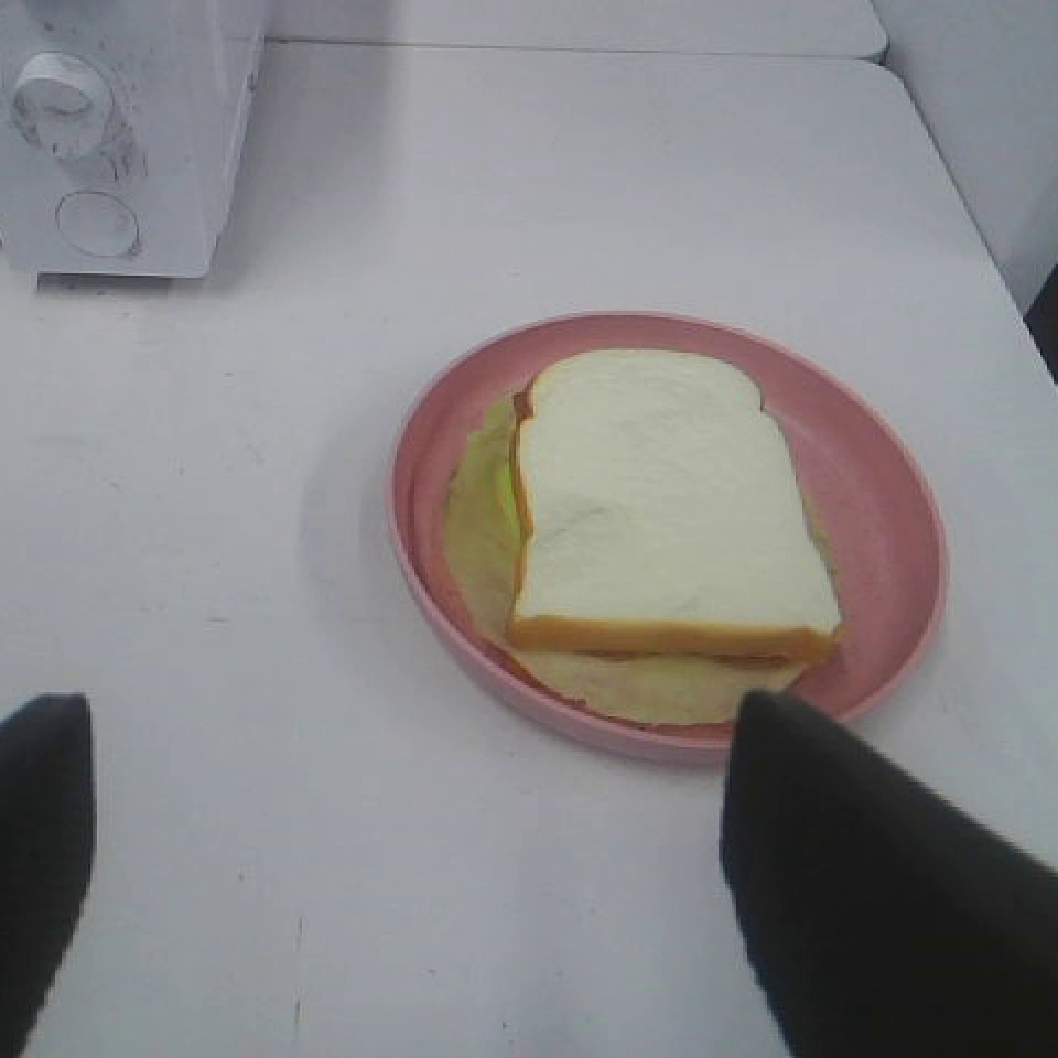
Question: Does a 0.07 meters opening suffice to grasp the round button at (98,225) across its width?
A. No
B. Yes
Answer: B

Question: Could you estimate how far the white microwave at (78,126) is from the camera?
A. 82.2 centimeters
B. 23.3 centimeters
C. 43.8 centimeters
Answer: C

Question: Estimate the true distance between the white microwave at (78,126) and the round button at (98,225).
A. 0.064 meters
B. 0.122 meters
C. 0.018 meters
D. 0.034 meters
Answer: A

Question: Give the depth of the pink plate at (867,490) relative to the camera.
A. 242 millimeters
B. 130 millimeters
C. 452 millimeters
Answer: C

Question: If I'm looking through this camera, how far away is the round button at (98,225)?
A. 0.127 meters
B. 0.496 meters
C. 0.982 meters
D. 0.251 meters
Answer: B

